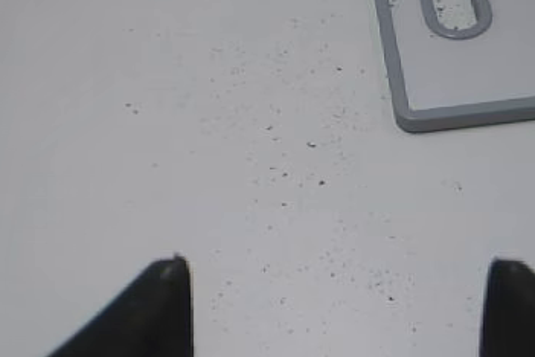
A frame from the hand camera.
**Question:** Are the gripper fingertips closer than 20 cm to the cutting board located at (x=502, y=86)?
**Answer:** No.

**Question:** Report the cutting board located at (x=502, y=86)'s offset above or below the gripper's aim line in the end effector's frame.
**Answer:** Down by 5.7 cm.

